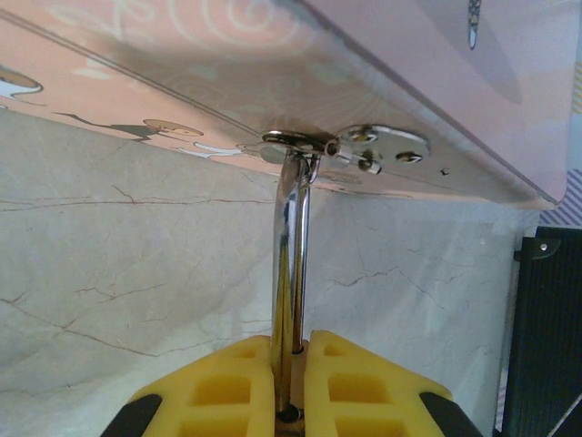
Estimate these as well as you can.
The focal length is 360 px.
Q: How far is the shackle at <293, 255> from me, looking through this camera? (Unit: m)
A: Relative to the camera, the shackle at <293, 255> sits at a depth of 0.071 meters.
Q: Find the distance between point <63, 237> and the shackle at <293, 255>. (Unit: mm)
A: From point <63, 237> to the shackle at <293, 255> it is 66 millimeters.
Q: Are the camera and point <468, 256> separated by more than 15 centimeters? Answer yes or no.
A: yes
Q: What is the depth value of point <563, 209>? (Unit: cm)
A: From where the picture was taken, point <563, 209> is about 54.6 centimeters away.
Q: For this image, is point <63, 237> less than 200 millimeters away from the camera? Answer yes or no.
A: yes
